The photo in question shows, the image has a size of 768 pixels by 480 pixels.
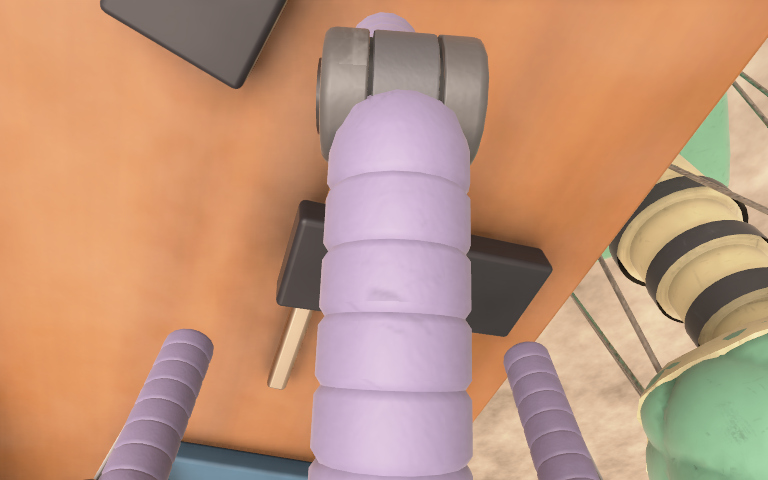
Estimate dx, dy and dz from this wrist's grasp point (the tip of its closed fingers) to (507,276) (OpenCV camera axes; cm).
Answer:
(4.5, 0.3, 2.8)

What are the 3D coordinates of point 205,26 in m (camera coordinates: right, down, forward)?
(-0.041, -0.050, 0.113)

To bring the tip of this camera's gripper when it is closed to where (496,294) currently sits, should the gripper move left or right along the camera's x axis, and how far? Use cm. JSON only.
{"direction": "right", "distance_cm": 4.2}

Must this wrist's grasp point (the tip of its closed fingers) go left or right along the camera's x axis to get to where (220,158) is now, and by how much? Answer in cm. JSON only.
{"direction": "left", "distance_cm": 4.4}

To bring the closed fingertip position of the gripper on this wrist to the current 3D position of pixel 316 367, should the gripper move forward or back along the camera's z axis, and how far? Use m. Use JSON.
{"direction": "back", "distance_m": 0.088}

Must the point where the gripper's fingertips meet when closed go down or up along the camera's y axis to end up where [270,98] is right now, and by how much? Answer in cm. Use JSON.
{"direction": "up", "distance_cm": 4.8}

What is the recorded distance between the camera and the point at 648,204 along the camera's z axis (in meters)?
0.644

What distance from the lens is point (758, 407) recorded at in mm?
332

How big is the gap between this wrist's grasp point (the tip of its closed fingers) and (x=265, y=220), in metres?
0.047

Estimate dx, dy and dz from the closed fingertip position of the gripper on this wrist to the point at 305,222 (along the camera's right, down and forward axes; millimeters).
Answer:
(-17, -14, 4)

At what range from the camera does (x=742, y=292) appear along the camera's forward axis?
0.516 metres

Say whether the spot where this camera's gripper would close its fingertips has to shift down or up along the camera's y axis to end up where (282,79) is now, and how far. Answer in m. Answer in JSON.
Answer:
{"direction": "up", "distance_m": 0.052}

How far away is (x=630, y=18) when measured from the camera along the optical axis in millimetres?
126

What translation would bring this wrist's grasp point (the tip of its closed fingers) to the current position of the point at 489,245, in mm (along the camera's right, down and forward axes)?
(39, -7, 26)

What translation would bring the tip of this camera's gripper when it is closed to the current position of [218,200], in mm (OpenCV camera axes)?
(-48, -21, 24)

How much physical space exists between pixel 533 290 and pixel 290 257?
8.1 cm

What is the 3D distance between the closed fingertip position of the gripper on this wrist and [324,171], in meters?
0.038

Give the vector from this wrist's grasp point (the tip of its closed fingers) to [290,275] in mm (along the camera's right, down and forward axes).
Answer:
(-23, 2, 15)

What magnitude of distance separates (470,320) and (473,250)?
30 millimetres

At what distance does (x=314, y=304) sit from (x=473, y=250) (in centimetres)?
5.3
